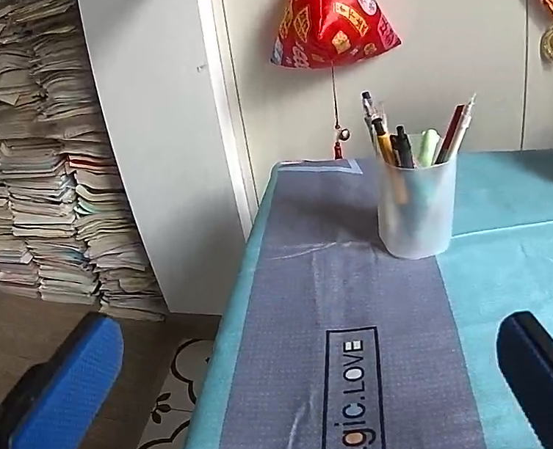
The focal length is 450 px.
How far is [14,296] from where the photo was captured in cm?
128.5

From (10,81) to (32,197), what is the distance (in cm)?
31.2

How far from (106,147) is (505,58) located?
0.816m

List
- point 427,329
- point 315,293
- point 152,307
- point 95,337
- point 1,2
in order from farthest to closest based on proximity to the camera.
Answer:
point 152,307, point 1,2, point 315,293, point 427,329, point 95,337

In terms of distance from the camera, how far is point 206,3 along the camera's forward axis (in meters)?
0.668

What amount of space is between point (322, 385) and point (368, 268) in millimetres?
134

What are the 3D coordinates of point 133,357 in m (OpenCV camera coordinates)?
(-0.356, 0.331, 1.044)

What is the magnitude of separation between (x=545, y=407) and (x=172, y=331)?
1.099m

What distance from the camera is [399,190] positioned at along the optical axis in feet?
1.203

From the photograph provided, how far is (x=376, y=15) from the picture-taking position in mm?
598

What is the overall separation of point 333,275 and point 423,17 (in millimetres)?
493

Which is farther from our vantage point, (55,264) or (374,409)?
(55,264)

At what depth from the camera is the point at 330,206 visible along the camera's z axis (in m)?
0.493

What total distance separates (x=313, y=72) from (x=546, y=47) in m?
0.414

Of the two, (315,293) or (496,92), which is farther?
(496,92)

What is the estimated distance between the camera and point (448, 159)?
35.4 centimetres

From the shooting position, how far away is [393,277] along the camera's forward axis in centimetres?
38.1

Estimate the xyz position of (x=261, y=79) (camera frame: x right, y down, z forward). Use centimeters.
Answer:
(-2.8, -25.2, 76.0)

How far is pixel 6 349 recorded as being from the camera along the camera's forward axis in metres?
1.098

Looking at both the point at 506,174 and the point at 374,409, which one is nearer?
the point at 374,409

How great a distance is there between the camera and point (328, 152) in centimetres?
81.7

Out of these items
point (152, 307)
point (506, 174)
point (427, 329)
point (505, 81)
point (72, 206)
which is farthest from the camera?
point (152, 307)

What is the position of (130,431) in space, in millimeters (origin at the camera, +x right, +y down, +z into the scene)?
(-317, 445, 857)
